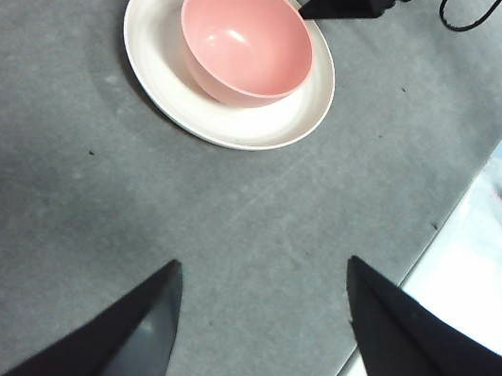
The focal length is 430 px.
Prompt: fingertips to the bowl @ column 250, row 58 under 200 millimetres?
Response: nope

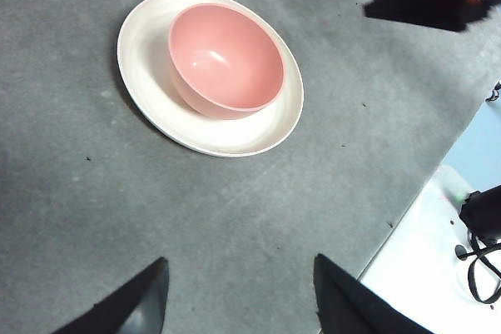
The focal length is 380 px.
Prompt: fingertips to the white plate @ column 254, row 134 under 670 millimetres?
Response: yep

